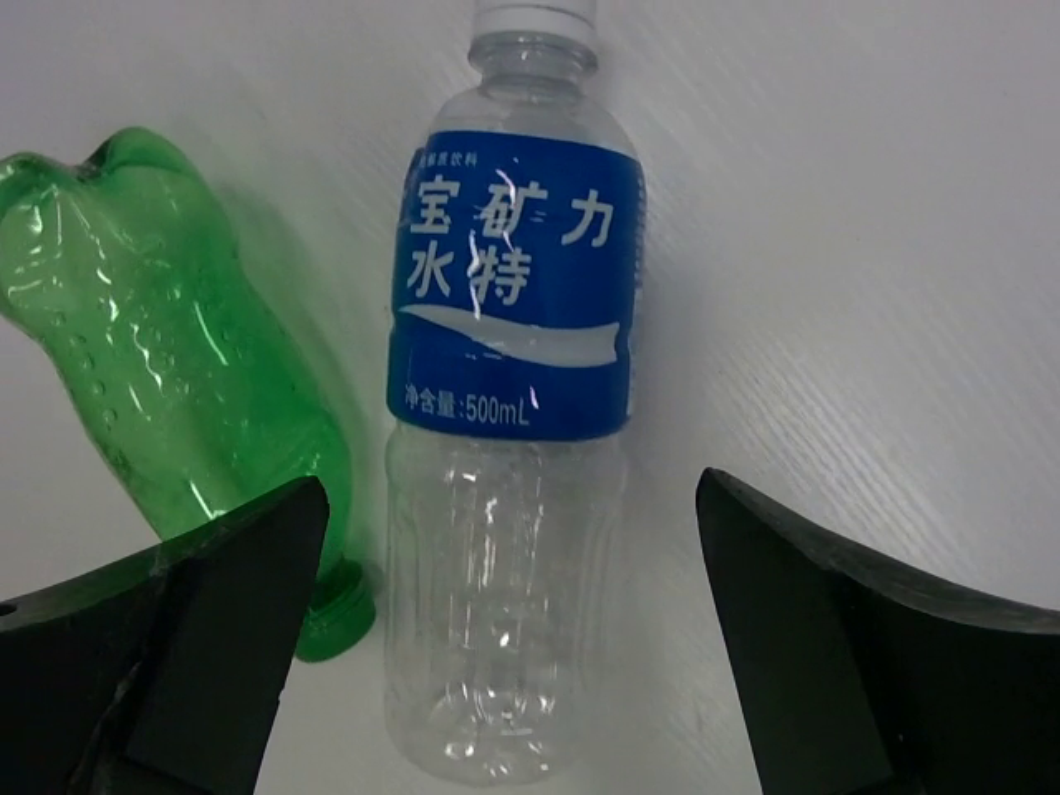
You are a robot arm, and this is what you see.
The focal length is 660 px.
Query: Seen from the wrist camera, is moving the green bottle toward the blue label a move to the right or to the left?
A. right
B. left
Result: A. right
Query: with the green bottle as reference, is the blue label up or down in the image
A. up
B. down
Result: A. up
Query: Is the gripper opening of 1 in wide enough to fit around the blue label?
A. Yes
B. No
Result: B. No
